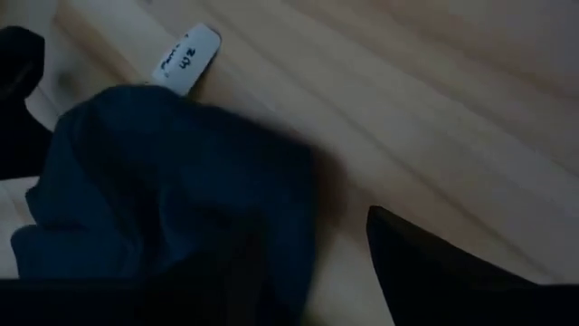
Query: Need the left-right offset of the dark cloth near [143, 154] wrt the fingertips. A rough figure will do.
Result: Left: 11 cm
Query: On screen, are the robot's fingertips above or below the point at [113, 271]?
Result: Above
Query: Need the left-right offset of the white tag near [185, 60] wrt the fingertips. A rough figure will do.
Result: Left: 8 cm
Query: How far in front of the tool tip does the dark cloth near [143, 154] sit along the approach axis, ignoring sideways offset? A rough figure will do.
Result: 9 cm
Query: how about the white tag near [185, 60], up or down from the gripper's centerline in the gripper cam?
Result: Up
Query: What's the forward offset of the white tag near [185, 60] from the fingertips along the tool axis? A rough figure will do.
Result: 11 cm
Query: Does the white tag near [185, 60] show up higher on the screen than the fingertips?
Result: Yes
